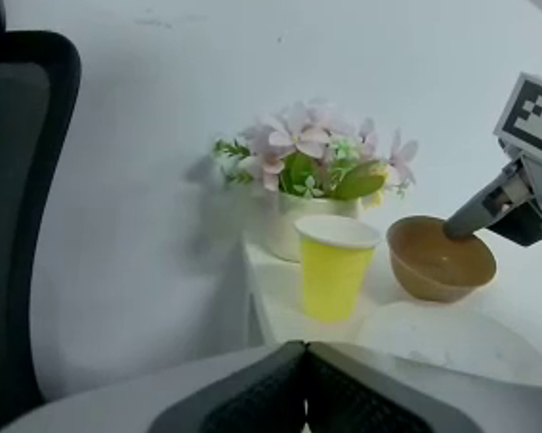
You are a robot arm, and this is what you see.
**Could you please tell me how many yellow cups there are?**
One yellow cup

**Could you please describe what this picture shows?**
A robot gripper is holding the edge of a brown bowl beside a yellow cup and a pot of artificial-looking pink flowers on a white surface, with a dark chair at the left.

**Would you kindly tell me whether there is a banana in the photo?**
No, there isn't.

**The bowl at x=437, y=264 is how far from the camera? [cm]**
28.8 centimetres

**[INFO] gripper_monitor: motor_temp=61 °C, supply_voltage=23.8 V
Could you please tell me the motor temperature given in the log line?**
61 °C

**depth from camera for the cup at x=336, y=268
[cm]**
21.9 centimetres

